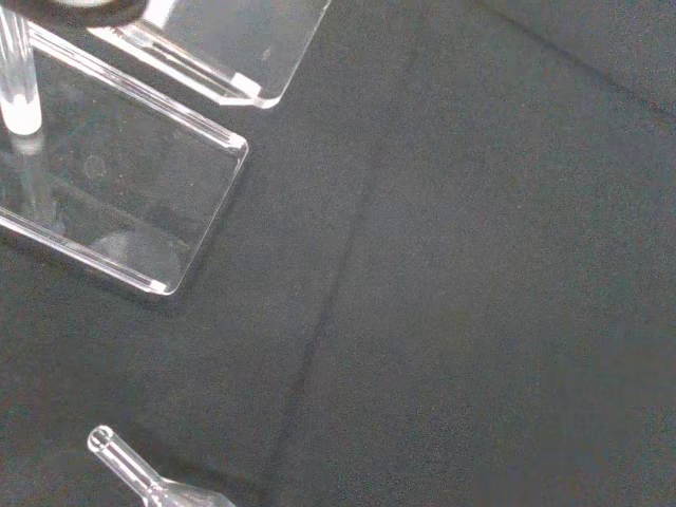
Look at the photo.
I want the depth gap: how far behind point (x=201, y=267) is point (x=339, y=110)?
5.5 centimetres
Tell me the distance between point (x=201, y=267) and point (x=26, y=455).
11.4 centimetres
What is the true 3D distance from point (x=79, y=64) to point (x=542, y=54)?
30.5 centimetres
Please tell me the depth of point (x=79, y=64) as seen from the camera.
33.2 centimetres
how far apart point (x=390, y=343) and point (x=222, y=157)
13.7 centimetres
